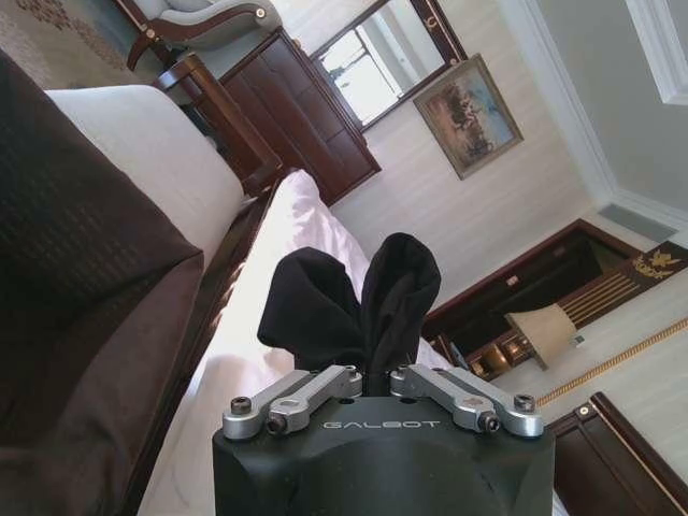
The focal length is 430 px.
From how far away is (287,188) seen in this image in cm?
128.3

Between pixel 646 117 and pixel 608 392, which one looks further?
pixel 646 117

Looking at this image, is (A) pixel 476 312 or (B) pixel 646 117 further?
(A) pixel 476 312

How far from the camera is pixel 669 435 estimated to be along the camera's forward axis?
2107 millimetres

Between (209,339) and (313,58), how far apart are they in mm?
2991

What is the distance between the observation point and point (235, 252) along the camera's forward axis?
108.6 centimetres

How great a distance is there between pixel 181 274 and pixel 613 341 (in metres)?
2.979

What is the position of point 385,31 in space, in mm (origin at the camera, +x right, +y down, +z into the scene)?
(292, -1713, 3110)

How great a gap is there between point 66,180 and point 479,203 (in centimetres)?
366.5

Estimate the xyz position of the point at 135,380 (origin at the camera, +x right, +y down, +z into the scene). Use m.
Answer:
(-0.150, 0.083, 0.302)

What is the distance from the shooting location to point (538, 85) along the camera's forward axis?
336.0 cm

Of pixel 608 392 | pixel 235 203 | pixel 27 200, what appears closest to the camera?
pixel 27 200

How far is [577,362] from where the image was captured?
272.4 cm

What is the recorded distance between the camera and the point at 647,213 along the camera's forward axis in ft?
11.001

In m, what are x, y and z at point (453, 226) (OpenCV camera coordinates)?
(0.965, -0.337, 3.815)

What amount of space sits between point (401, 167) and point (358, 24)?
1124 millimetres

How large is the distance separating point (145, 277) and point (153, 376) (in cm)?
17.4

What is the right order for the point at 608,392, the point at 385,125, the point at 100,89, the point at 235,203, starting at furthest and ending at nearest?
the point at 385,125 → the point at 608,392 → the point at 235,203 → the point at 100,89

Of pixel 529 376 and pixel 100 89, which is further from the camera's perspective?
pixel 529 376

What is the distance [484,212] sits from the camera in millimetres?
3781

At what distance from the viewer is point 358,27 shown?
308.6cm

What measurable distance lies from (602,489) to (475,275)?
7.190ft

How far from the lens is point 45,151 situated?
0.402 metres
